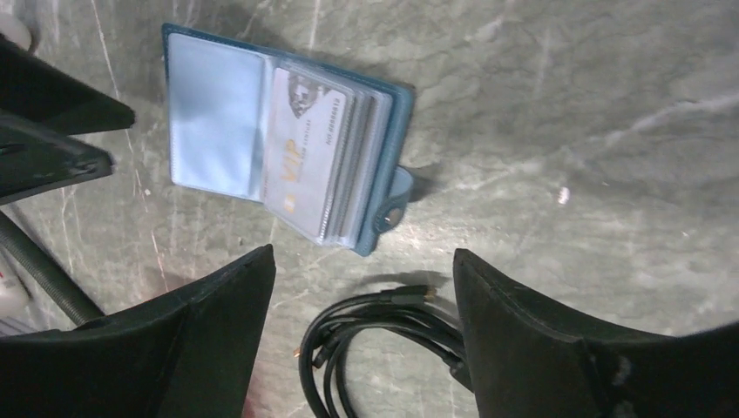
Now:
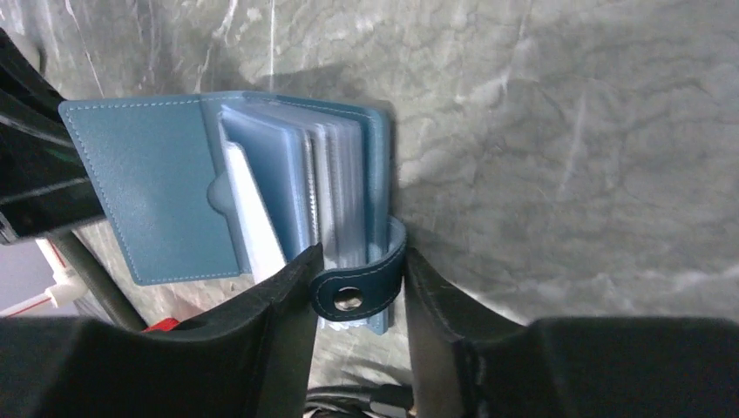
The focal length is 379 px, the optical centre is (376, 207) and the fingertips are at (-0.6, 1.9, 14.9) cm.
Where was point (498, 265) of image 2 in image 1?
[494, 156]
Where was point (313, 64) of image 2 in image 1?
[352, 23]
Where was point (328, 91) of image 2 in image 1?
[365, 43]
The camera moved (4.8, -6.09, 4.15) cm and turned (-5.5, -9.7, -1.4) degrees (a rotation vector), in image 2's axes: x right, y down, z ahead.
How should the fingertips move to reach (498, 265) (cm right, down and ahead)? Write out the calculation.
Same point in image 1: (494, 156)
Lens distortion: small
With the camera's turn undone = (494, 156) rotated by (5.5, 9.7, 1.4) degrees = (574, 117)
Disparity in y = 117 − 265 = -148 px
Pixels from centre = 117 − 207 = -90 px
Depth = (focal length × move down − pixels from centre × move ahead) / disparity = (379 × (-6.09) − (-90) × 4.15) / (-148) = (-2308.11 − (-373.5)) / (-148) = -1934.61 / (-148) = 13.1 cm
Right of the camera = (x − centre x) × depth / focal length = (498 − 376) × 13.1 / 379 = 4.2 cm
Down from the camera = (y − centre y) × depth / focal length = (265 − 207) × 13.1 / 379 = 2.0 cm
Offset = (right, down, depth) − fingertips = (4.2, 2.0, 13.1) − (-0.6, 1.9, 14.9) = (4.8, 0.1, -1.8) cm
Would closing now pinch that exact spot? maybe
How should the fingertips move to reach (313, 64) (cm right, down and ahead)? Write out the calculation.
Same point in image 1: (352, 23)
Lens distortion: small
With the camera's turn undone = (352, 23) rotated by (5.5, 9.7, 1.4) degrees = (422, -25)
Disparity in x = 422 − 313 = 109 px
Pixels from centre = 422 − 376 = 46 px
Depth = (focal length × move right − pixels from centre × move ahead) / disparity = (379 × 4.8 − 46 × 4.15) / 109 = (1819.2 − 190.9) / 109 = 1628.3 / 109 = 14.9 cm
Right of the camera = (x − centre x) × depth / focal length = (313 − 376) × 14.9 / 379 = -2.5 cm
Down from the camera = (y − centre y) × depth / focal length = (64 − 207) × 14.9 / 379 = -5.6 cm
Offset = (right, down, depth) − fingertips = (-2.5, -5.6, 14.9) − (-0.6, 1.9, 14.9) = (-1.9, -7.5, 0.0) cm
Would closing now pinch that exact spot? no
